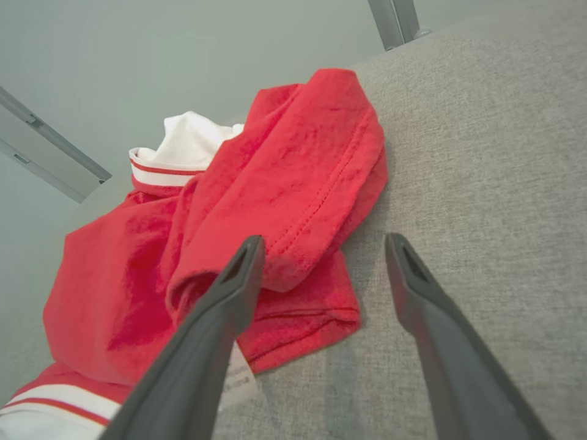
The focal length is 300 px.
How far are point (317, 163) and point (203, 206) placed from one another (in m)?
0.06

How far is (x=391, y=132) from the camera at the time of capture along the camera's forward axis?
19.1 centimetres

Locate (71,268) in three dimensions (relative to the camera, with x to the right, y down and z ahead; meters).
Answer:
(-0.141, 0.031, 0.197)

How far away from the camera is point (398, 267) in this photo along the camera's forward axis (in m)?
0.09

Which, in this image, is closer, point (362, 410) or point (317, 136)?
point (362, 410)

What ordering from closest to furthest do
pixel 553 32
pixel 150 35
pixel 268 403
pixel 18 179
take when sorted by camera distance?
pixel 268 403 < pixel 553 32 < pixel 150 35 < pixel 18 179

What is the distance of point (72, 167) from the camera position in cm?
97.2

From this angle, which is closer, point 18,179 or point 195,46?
point 195,46

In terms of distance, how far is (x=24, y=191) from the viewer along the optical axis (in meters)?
0.86

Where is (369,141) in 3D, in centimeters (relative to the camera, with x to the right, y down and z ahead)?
(3.9, -4.0, 15.1)

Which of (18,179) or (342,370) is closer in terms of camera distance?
(342,370)

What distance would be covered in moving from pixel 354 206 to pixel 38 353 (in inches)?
12.41

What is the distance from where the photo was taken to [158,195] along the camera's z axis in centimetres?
22.2

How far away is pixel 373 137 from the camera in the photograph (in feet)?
0.50

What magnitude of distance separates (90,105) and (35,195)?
318 mm

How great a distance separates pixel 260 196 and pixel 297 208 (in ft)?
0.06

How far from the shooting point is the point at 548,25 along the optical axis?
17.9 cm

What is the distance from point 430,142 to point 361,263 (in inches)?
3.24

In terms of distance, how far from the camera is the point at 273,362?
13.8 centimetres

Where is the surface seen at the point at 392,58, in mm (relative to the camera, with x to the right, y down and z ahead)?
(91, -149, 271)

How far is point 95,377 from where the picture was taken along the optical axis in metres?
0.17

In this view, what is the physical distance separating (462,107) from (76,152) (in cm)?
111.2

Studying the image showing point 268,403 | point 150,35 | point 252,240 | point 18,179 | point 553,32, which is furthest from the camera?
point 18,179
